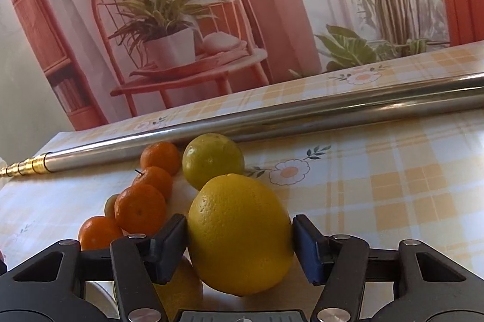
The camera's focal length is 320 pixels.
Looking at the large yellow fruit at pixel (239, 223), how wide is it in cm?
4.1
